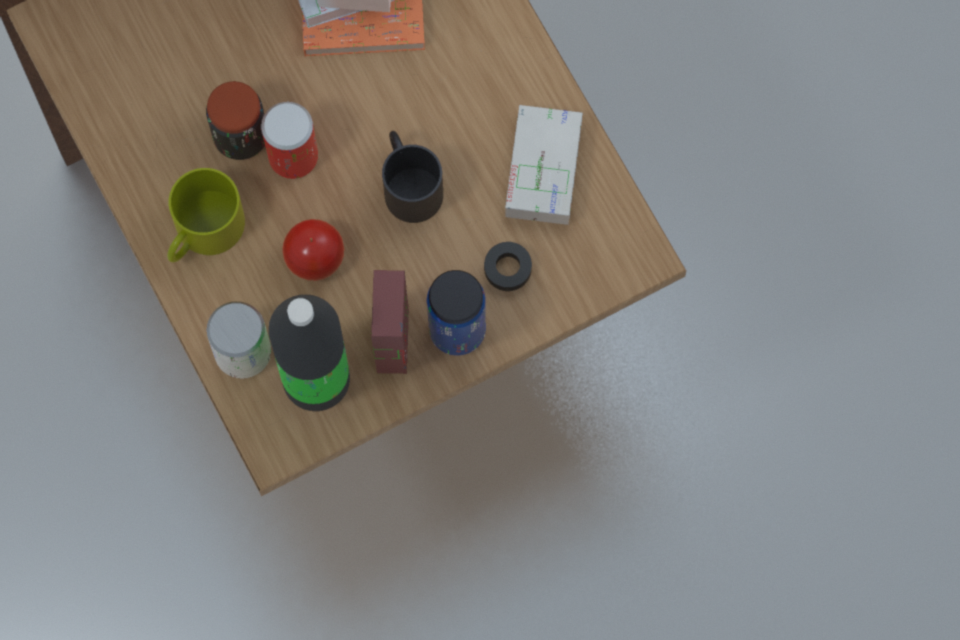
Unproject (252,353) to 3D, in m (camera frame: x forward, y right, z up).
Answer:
(3.547, -0.288, -0.042)

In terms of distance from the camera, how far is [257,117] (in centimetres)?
363.1

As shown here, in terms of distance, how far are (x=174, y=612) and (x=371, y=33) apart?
3.205ft

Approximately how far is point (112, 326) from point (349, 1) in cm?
84.2

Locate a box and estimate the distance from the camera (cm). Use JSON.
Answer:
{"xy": [390, 321], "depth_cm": 348.1}

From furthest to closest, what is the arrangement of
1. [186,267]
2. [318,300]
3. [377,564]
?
[377,564] → [186,267] → [318,300]

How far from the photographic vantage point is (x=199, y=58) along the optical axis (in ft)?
12.359

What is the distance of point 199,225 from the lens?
3.696m

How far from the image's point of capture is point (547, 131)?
145.40 inches

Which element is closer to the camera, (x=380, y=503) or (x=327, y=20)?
(x=327, y=20)

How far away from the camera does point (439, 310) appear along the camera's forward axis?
3506mm

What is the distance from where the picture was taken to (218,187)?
3.692 metres

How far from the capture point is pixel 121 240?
4.346 metres

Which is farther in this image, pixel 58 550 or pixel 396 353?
pixel 58 550

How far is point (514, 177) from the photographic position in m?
3.675

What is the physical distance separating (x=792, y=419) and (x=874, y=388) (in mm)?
135

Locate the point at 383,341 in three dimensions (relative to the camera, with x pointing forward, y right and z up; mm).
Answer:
(3496, -120, -27)

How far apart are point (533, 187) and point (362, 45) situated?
0.307 meters
